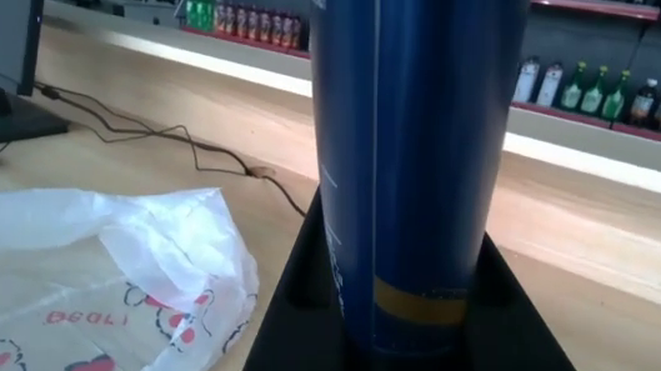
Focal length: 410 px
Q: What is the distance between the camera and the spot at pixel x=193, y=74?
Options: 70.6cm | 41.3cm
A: 70.6cm
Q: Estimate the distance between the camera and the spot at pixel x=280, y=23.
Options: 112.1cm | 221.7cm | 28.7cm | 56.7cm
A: 221.7cm
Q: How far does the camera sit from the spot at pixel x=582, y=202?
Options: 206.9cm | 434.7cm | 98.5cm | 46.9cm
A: 46.9cm
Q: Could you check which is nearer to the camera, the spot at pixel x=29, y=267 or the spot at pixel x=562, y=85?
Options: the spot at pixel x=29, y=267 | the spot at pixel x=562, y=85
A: the spot at pixel x=29, y=267
